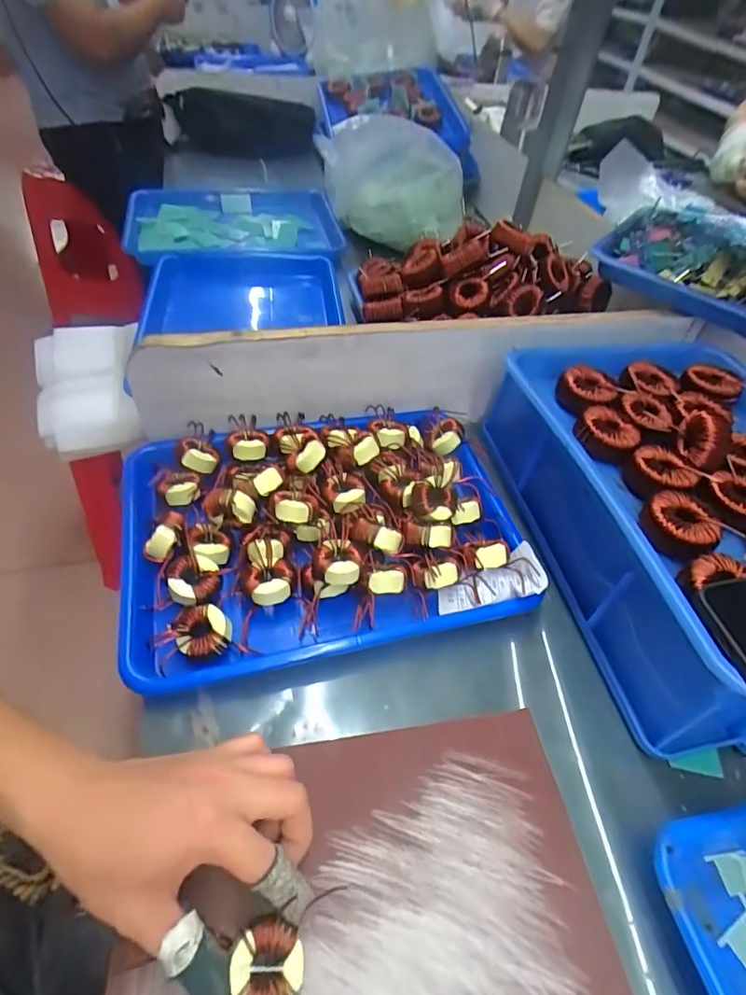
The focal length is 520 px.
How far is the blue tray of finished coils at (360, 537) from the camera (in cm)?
46.9
